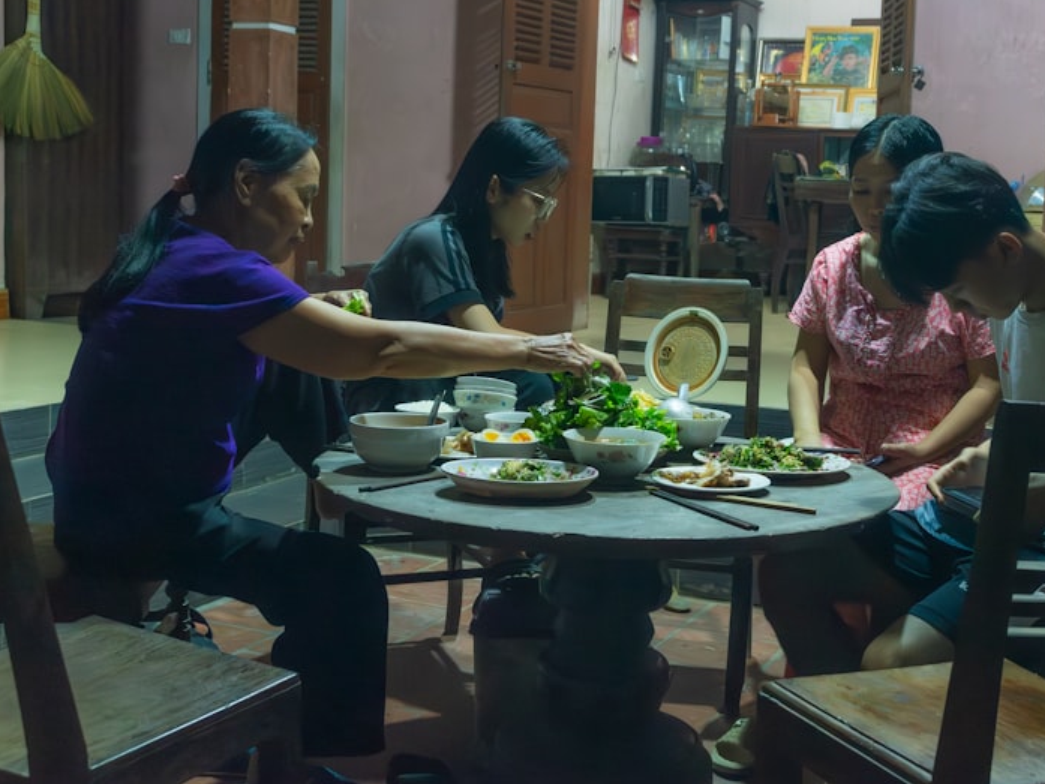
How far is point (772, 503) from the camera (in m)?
1.775
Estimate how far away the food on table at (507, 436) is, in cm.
197.6
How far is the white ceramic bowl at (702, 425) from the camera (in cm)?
217.4
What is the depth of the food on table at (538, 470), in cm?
181.3
